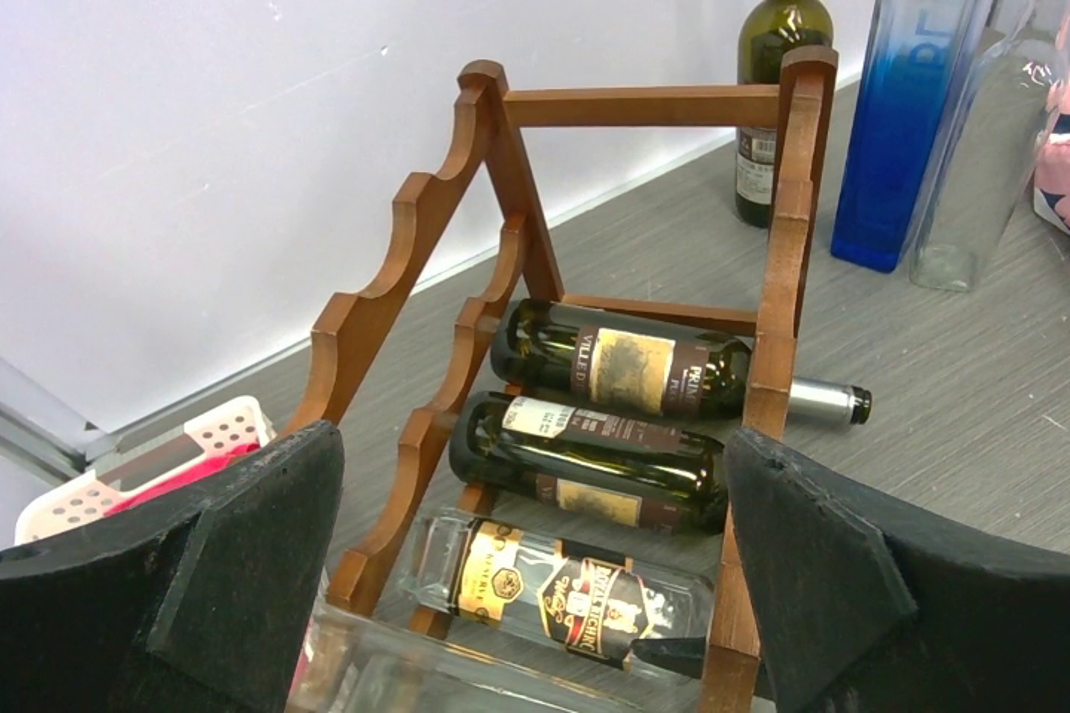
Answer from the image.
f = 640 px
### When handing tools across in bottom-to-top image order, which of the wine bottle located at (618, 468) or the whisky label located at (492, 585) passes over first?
the whisky label

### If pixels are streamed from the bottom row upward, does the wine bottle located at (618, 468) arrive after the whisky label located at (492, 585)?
yes

